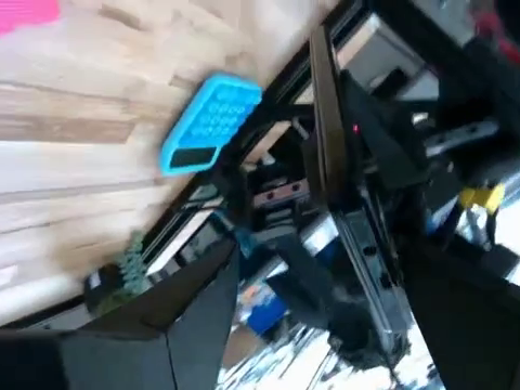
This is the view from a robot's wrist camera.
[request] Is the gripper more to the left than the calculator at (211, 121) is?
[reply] No
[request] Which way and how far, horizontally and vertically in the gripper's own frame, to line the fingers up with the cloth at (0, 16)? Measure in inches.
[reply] 7.5 in left / 3.3 in up
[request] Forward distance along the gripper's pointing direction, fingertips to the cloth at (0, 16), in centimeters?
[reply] Approximately 14.5 cm
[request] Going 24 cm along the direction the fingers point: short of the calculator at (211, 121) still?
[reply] Yes
